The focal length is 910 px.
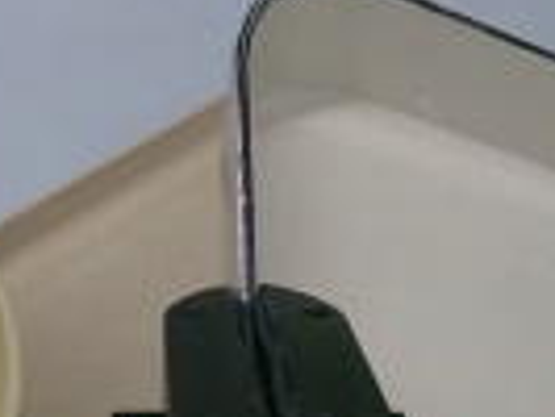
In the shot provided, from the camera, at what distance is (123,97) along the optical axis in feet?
0.98

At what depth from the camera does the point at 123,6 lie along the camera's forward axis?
0.34m

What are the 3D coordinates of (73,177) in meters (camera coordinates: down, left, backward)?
(-0.009, 0.058, -0.250)

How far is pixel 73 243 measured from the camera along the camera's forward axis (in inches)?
9.61

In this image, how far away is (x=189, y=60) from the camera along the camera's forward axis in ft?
1.03

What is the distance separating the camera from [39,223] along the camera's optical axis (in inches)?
9.54

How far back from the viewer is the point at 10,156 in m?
0.27

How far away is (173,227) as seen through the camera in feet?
0.82

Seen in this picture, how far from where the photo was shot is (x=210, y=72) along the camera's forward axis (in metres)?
0.31

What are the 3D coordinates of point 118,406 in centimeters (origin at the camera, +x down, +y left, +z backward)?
(4.7, 3.7, -20.6)

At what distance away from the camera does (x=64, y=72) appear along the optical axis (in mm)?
307
